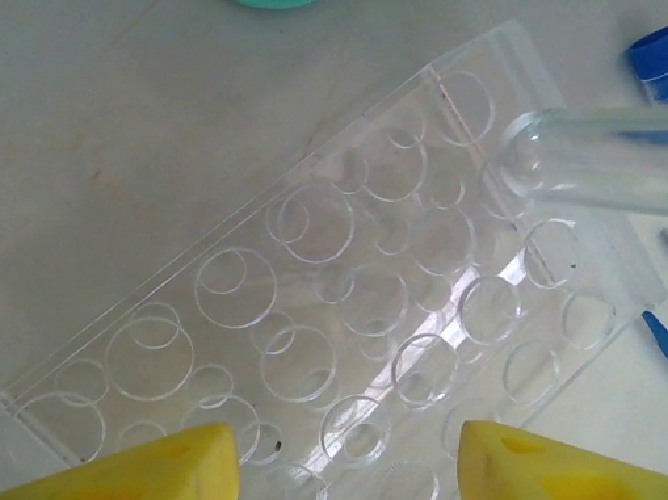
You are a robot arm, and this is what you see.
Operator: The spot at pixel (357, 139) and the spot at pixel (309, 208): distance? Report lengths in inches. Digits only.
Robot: 0.8
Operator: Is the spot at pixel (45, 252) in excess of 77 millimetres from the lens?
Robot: yes
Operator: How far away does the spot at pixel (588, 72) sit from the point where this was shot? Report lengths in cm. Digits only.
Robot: 15.1
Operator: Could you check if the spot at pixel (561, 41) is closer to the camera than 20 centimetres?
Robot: yes
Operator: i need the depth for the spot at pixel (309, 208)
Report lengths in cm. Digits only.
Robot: 12.8
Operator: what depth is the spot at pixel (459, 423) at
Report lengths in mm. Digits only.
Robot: 147
